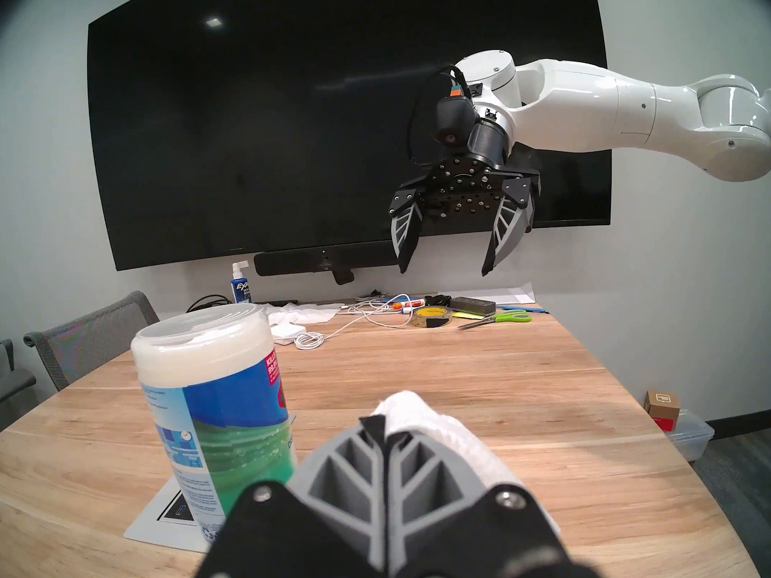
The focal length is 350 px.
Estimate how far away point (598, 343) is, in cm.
121.7
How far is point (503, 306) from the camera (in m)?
0.960
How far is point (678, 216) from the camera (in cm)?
104.0
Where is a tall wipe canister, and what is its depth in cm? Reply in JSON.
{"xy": [207, 367], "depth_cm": 22.8}
